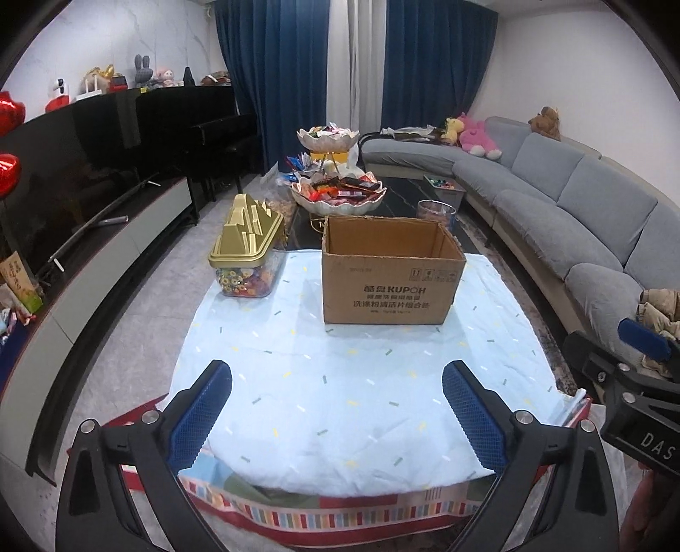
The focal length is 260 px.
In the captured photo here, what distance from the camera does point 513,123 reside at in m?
1.764

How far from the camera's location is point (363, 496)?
25.9 cm

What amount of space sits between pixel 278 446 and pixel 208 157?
2.107m

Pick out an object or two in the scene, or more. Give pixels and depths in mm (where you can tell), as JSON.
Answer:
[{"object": "gold lid", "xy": [247, 251], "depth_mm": 476}, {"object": "low cabinet", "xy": [117, 263], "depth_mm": 943}, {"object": "grey curved sofa", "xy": [574, 204]}, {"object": "light blue cloth", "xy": [340, 404], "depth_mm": 364}, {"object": "striped red box", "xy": [323, 514]}]

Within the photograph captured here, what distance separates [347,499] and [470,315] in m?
0.430

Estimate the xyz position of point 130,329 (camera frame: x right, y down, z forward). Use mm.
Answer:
(-998, 197, 961)

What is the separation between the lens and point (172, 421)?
0.065 meters

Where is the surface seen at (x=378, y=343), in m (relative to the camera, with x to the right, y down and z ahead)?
(0.073, 0.096, 0.451)

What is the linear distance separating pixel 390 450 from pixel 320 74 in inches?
114.06

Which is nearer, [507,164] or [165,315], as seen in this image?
[165,315]

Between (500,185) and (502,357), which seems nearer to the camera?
(502,357)

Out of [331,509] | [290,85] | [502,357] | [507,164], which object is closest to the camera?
[331,509]

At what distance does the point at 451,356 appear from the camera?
0.423 meters

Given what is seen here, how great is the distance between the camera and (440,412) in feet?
1.130

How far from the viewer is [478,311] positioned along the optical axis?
50.4cm

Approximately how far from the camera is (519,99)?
5.333 ft

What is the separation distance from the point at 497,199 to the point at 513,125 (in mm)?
1470

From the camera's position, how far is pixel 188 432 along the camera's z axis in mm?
68
